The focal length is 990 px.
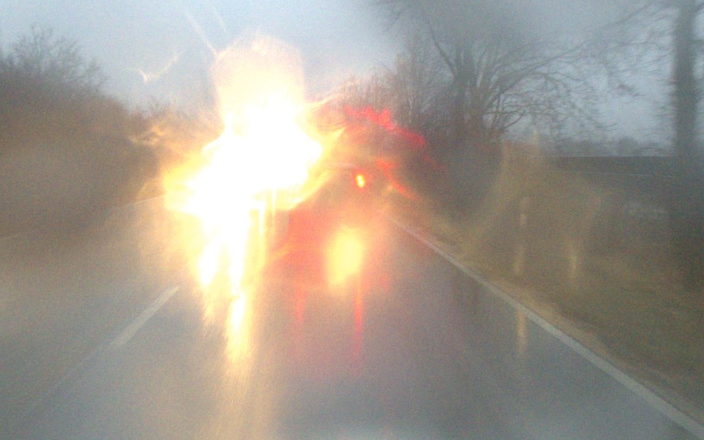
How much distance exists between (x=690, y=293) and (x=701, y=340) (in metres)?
4.45

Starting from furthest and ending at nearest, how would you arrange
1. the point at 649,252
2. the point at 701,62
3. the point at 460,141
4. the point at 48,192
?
the point at 460,141
the point at 48,192
the point at 649,252
the point at 701,62

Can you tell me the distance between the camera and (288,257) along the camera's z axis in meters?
18.5

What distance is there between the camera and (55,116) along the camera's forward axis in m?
40.4

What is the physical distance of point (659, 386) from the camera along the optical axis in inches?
282

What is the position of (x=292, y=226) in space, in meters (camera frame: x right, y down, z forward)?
(-1.11, 0.12, 18.51)

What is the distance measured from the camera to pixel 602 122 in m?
27.3

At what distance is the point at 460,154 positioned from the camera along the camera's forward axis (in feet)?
121

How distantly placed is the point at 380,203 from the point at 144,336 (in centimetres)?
1016

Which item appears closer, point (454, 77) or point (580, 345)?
point (580, 345)

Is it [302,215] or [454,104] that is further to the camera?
[454,104]

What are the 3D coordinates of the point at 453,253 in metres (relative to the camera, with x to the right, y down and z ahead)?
(1.74, 0.54, 17.00)

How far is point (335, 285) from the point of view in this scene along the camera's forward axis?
18.5m

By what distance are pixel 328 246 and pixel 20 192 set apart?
15995mm

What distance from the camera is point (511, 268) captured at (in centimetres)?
1390

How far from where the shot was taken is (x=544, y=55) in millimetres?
31218

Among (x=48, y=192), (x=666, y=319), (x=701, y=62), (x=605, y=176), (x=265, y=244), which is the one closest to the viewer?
(x=666, y=319)

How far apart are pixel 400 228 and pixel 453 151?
19.0m

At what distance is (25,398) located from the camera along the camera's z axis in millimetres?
6291

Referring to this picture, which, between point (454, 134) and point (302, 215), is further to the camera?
point (454, 134)

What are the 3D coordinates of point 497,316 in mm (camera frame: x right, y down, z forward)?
(2020, 1263, 13953)

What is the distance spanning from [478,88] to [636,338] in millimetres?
21924

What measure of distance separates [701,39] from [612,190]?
23.4 feet
